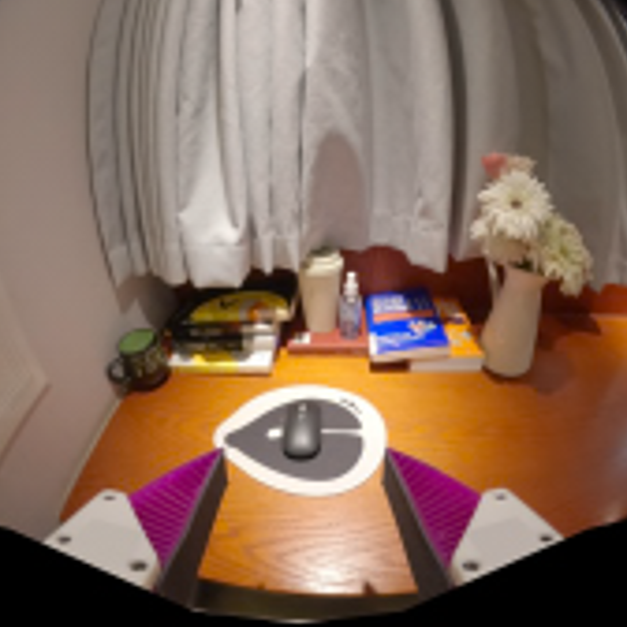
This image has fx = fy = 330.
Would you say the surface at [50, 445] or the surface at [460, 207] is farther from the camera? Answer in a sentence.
The surface at [460, 207] lies farther out.

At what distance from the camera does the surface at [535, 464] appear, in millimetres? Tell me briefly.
Somewhere near 374 millimetres.

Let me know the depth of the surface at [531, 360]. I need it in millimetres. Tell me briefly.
543 millimetres from the camera.

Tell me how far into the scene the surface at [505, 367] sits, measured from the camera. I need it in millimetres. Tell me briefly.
About 536 millimetres.

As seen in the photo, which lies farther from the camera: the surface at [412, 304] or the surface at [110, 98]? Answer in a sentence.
The surface at [412, 304] is the more distant one.

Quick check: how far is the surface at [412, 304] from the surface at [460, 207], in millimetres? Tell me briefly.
Close to 237 millimetres.

